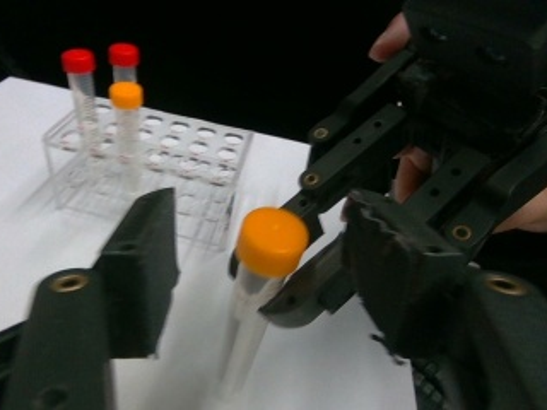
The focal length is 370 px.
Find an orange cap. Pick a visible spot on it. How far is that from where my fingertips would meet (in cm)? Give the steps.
Where the fingertips would meet: pixel (258, 230), depth ≈ 11.4 cm
Orange cap: pixel (272, 241), depth ≈ 11.2 cm
Ahead = object depth − fingertip depth = 11.2 − 11.4 = -0.2 cm
Right of the fingertips ≈ 0.4 cm
Down from the fingertips ≈ 0.3 cm
Straight-line distance = √(ahead² + right² + down²) = √((-0.2)² + 0.4² + 0.3²) = 0.5 cm
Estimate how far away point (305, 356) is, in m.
0.252
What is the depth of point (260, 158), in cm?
42.3
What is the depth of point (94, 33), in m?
1.023
